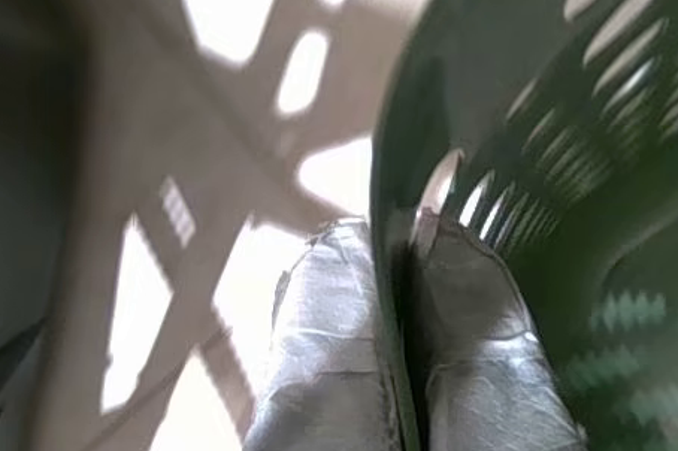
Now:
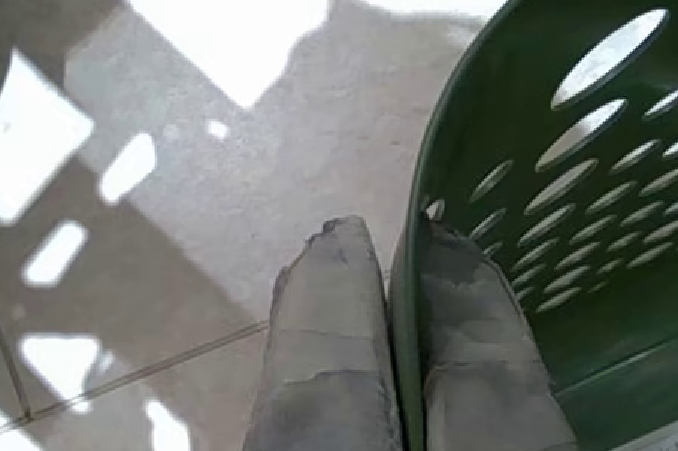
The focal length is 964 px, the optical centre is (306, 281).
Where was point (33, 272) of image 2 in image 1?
[284, 100]
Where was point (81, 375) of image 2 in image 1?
[367, 182]
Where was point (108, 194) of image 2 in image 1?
out of view
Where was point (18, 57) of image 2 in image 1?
out of view
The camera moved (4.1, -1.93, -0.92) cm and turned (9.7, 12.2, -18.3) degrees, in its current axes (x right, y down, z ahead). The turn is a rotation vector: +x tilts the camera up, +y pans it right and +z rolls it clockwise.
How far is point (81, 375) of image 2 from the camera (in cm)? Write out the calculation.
Match in image 1: (367, 182)
Lens distortion: small
Corrected for the turn = (367, 182) rotated by (-9.7, -12.2, 18.3) degrees = (166, 335)
Parallax in x = 166 - 81 = 85 px
Pixels from centre = 166 - 306 = -140 px
Depth = (focal length * move right - pixels from centre * move ahead) / parallax = (964 * 4.1 - (-140) * (-0.92)) / 85 = (3952.4 - 128.8) / 85 = 3823.6 / 85 = 45.0 cm
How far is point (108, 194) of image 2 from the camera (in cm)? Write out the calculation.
Match in image 1: out of view, so can't triangulate
Depth ≈ 45.0 cm
